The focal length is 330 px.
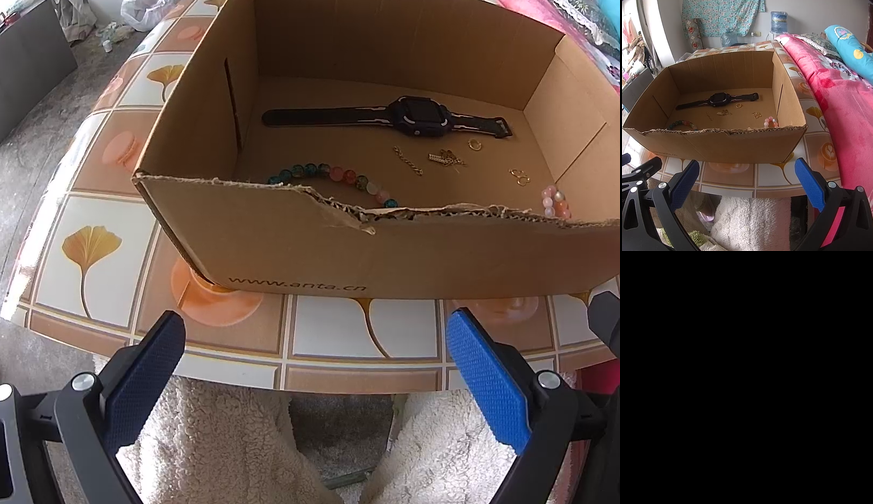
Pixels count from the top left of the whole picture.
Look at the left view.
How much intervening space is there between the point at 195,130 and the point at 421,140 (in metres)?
0.19

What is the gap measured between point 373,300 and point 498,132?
0.696ft

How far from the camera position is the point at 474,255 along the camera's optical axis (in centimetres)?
13.4

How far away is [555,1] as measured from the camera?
0.40 meters

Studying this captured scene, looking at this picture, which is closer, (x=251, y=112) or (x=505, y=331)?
(x=505, y=331)

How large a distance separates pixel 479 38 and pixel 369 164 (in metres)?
0.17

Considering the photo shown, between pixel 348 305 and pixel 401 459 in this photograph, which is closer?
pixel 348 305

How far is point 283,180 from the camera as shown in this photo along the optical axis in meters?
0.23

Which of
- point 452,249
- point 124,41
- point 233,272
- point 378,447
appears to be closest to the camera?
point 452,249

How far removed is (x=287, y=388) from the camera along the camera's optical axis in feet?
0.58

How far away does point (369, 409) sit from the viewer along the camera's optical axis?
2.001ft

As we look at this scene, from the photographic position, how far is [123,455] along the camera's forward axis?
0.17 meters

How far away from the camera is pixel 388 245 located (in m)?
0.13

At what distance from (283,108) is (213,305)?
0.579ft

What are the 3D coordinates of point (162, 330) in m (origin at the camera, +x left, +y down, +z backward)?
(0.046, 0.025, -0.094)

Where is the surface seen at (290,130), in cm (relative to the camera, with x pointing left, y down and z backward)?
(1.6, -10.0, -25.8)

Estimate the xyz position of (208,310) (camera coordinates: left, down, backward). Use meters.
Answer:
(0.062, 0.036, -0.193)

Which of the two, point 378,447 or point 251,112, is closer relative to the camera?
point 251,112

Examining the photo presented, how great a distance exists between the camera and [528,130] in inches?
11.01

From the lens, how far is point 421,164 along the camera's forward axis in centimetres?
24.9

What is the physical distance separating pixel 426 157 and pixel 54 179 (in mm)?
330

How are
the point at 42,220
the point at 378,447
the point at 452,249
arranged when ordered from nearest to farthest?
the point at 452,249
the point at 42,220
the point at 378,447

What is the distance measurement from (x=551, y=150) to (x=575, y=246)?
0.19m
